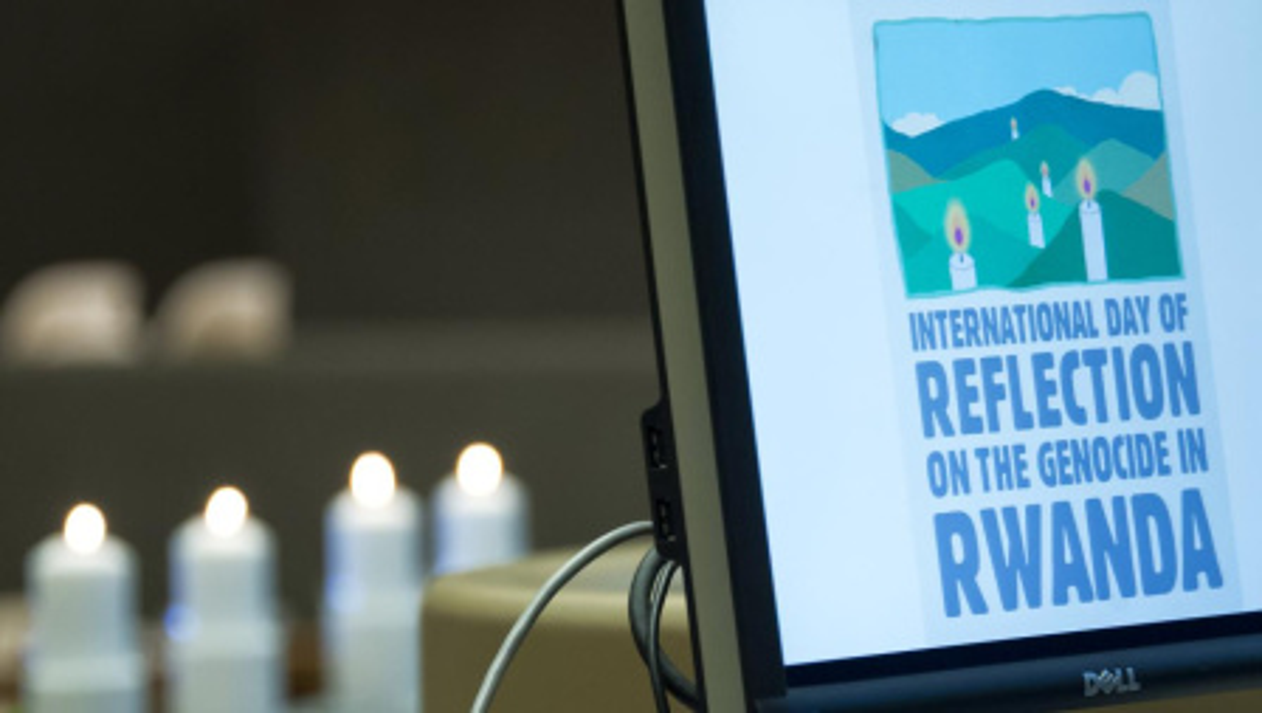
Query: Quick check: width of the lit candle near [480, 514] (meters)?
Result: 0.07 m.
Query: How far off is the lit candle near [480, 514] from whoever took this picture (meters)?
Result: 2.41 m.
